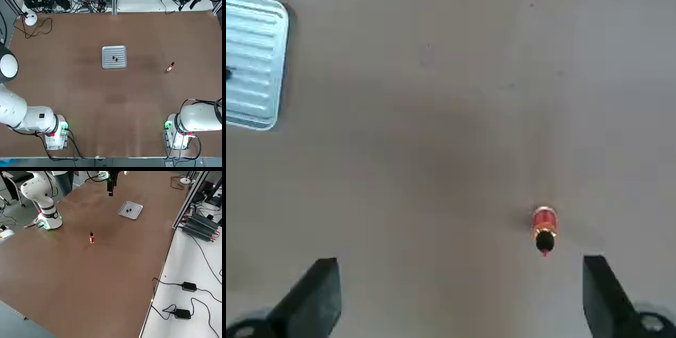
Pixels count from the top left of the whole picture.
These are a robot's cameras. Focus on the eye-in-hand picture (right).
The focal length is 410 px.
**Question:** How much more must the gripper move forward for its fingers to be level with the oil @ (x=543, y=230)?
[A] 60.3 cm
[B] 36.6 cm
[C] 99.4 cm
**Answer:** B

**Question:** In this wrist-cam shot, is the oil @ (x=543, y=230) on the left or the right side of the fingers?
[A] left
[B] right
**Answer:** B

